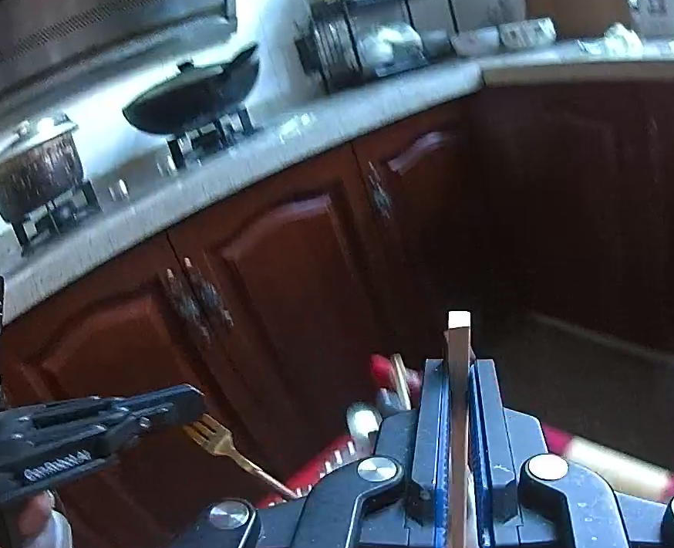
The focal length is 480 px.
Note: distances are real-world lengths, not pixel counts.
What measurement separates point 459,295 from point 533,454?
1.126m

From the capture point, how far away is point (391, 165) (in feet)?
3.199

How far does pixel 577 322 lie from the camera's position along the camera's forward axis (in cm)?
117.5

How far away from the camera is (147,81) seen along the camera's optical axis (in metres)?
1.158

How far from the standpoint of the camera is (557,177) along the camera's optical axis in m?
0.989

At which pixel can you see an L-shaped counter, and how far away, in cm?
(367, 108), 89.0 cm

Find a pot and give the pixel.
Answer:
(35, 170)

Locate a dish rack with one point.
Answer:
(373, 22)

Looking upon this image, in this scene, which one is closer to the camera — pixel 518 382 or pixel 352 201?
pixel 352 201

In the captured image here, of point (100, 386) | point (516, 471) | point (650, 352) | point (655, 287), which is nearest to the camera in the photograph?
point (516, 471)

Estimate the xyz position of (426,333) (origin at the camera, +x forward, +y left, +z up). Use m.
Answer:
(1.144, -0.215, -0.147)

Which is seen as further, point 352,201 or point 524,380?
point 524,380

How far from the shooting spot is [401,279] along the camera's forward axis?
3.480 ft

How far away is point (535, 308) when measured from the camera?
50.52 inches

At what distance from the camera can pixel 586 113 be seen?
84.2cm

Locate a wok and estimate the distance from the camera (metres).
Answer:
(197, 95), 0.872 metres

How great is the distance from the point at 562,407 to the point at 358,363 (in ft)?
1.652

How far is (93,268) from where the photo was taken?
28.00 inches

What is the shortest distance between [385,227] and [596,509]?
0.951 m

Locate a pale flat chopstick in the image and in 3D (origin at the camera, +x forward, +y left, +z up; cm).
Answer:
(459,346), at (10.9, -2.8, -1.7)

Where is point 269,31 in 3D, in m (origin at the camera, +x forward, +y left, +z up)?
(1.286, 0.233, 0.709)

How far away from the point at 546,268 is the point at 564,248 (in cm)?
9.9
